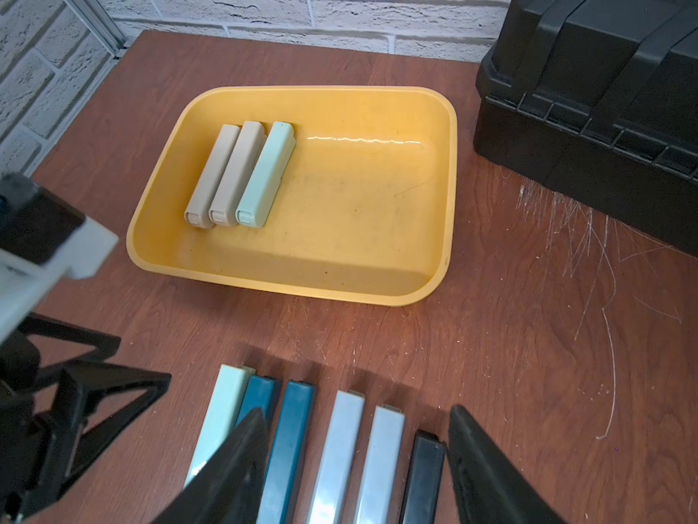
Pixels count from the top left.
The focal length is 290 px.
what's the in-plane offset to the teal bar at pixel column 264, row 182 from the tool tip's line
left 12.6 cm, then up 0.2 cm

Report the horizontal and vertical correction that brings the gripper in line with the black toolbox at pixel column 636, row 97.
right 21.0 cm, then up 9.1 cm

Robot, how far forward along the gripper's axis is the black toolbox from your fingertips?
about 19.3 cm

